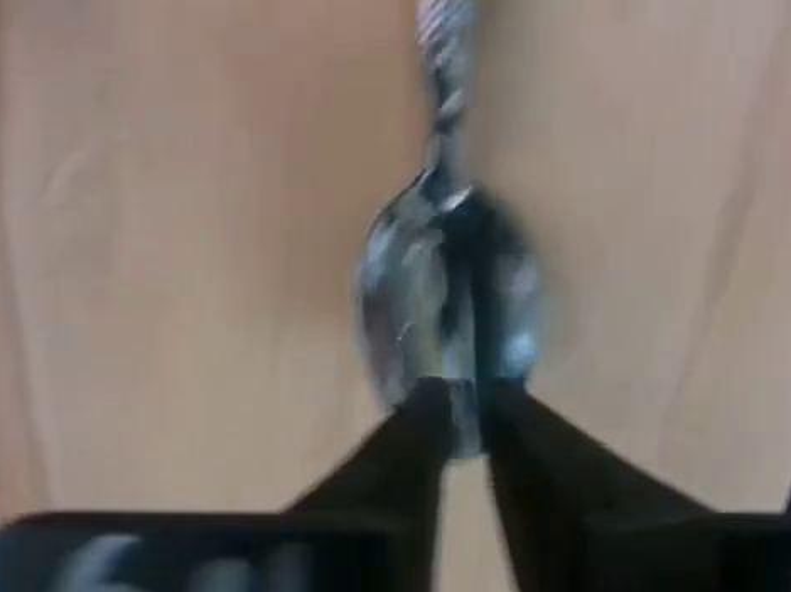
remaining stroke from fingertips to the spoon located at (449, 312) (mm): 18
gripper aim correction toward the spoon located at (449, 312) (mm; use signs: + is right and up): [-3, 13]
